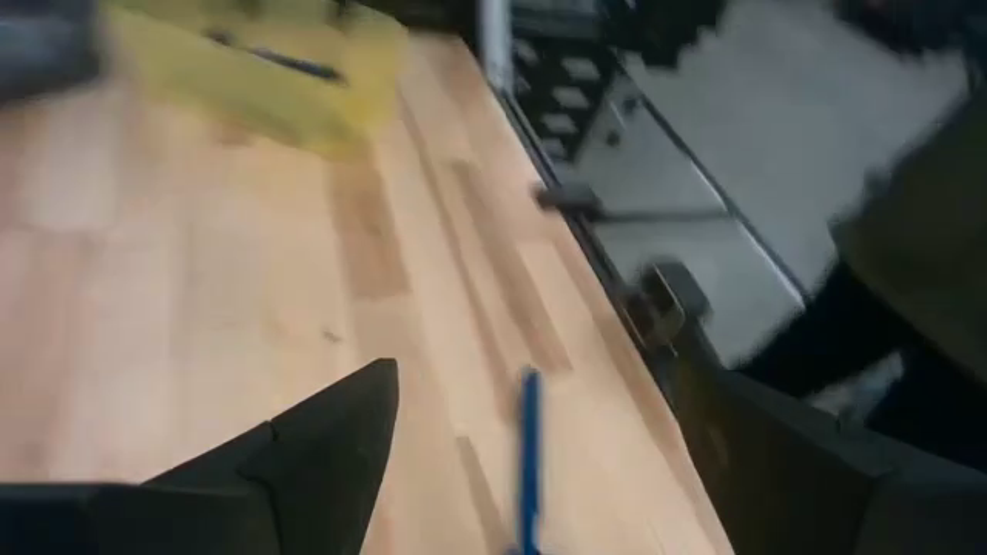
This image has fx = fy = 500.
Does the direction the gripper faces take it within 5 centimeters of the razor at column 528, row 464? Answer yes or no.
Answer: no
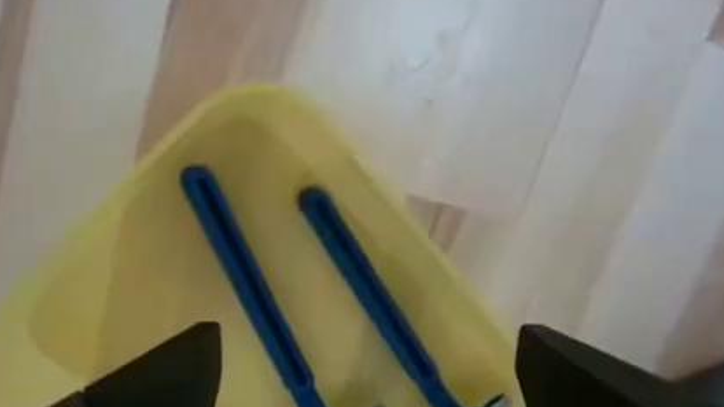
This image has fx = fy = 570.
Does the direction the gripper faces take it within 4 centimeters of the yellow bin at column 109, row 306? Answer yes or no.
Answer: no
